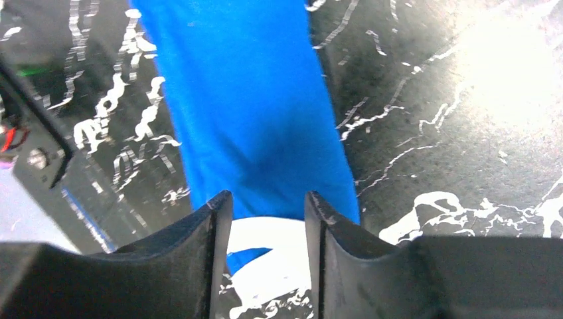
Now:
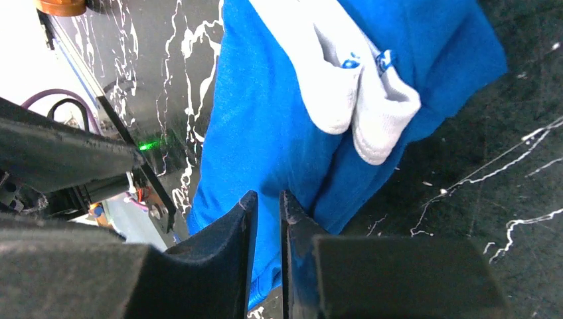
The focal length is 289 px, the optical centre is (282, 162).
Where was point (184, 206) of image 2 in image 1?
[96, 142]
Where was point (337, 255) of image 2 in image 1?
on the gripper
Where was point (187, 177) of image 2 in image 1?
[111, 101]
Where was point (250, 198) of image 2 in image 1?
moved
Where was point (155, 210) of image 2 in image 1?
[38, 155]
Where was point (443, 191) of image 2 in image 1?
[417, 68]
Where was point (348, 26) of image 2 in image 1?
out of view
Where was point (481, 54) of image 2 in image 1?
out of view
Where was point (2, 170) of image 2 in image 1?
out of view
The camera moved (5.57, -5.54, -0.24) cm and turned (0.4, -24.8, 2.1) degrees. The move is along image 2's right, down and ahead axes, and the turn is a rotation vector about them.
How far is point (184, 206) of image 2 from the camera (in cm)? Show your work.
In image 1: (96, 142)
Lens distortion: small
Without the rotation = (96, 142) rotated by (-0.4, 24.8, -2.1) degrees = (241, 151)
Disparity in x = 241 − 184 = 57 px
Pixels from centre = 241 − 282 = -41 px
Depth = (focal length × move right − pixels from centre × move ahead) ÷ disparity = (289 × 5.57 − (-41) × (-0.24)) ÷ 57 = (1609.73 − 9.84) ÷ 57 = 1599.89 ÷ 57 = 28.1 cm
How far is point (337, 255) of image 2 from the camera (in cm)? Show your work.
In image 1: it moves with the camera, so can't triangulate
Depth by eye ≈ 3.4 cm
